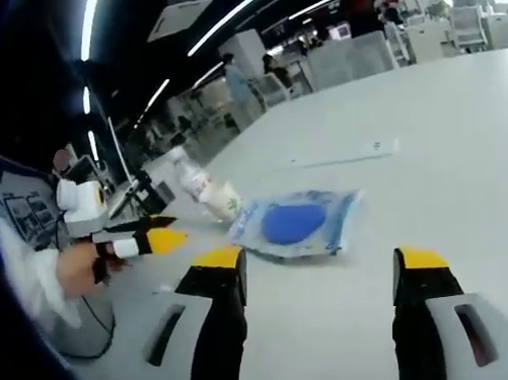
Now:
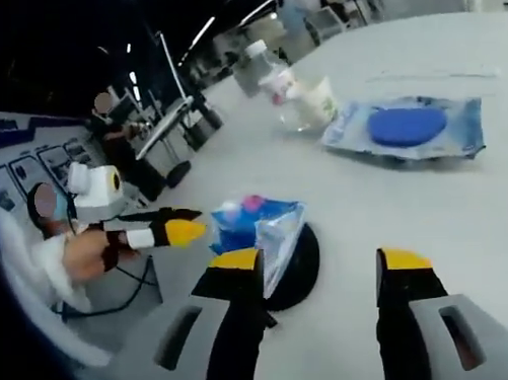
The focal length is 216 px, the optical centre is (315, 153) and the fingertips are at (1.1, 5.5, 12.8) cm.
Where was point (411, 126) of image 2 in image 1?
[293, 224]
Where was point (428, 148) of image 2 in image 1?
[302, 246]
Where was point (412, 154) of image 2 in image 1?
[288, 253]
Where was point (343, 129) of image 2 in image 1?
[244, 225]
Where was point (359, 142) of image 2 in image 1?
[254, 238]
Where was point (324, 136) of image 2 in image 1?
[230, 231]
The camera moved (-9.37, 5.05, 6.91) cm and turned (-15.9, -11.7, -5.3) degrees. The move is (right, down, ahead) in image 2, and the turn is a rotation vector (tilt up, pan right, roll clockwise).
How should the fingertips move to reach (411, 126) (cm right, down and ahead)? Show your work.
In image 1: (293, 224)
Lens distortion: too large to triangulate
Depth ≈ 25.0 cm
Right of the camera ≈ 12.0 cm
Down from the camera ≈ -3.5 cm
Offset = (right, down, depth) − fingertips = (12.0, -3.5, 25.0) − (1.1, 5.5, 12.8) = (10.9, -9.0, 12.2) cm
Between the fingers? no
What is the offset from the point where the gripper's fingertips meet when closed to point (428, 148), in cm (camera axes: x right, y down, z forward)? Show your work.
In image 1: (302, 246)
Lens distortion: too large to triangulate
Depth ≈ 21.4 cm
Right of the camera ≈ 12.4 cm
Down from the camera ≈ -0.6 cm
Offset = (right, down, depth) − fingertips = (12.4, -0.6, 21.4) − (1.1, 5.5, 12.8) = (11.3, -6.1, 8.6) cm
Between the fingers? no
